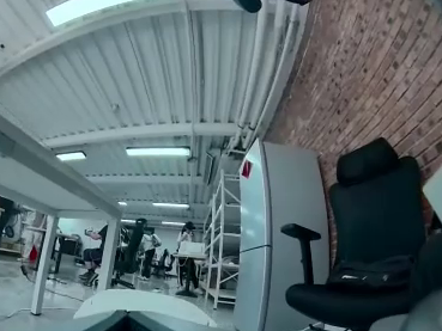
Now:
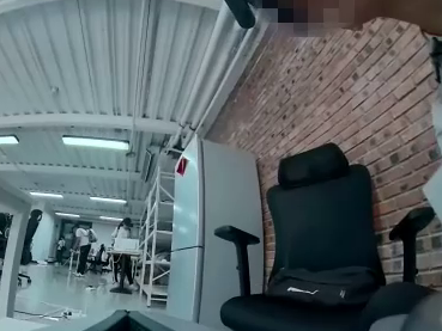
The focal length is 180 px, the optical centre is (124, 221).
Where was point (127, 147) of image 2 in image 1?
[188, 153]
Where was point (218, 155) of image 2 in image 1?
[280, 156]
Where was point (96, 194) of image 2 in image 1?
[158, 200]
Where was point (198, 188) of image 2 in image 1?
[263, 188]
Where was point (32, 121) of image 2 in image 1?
[97, 137]
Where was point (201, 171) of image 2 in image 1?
[266, 172]
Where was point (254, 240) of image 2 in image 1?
[316, 236]
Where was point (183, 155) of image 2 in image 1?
[247, 158]
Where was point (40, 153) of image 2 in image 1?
[105, 165]
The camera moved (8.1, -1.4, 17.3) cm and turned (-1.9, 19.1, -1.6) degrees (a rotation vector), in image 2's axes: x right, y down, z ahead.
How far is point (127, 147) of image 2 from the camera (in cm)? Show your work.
Match in image 1: (188, 153)
Lens distortion: too large to triangulate
Estimated depth ≈ 294.4 cm
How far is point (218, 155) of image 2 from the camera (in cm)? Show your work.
Match in image 1: (280, 156)
Lens distortion: too large to triangulate
Estimated depth ≈ 119.1 cm
